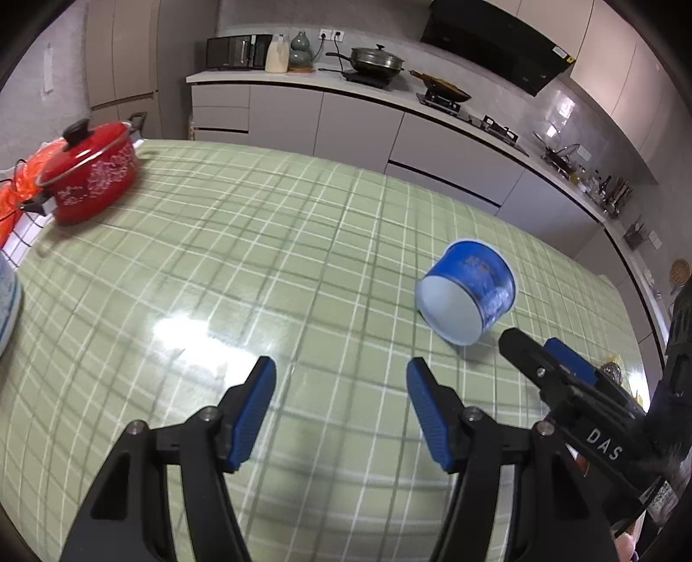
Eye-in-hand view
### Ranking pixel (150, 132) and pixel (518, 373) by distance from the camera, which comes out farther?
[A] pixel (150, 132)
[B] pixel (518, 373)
[A]

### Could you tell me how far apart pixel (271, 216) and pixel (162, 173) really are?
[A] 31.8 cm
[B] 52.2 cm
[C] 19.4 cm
[C]

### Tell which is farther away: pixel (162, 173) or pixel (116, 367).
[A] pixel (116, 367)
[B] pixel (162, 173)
[B]

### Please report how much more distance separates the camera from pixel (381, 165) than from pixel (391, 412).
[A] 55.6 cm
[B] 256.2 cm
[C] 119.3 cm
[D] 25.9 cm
[C]

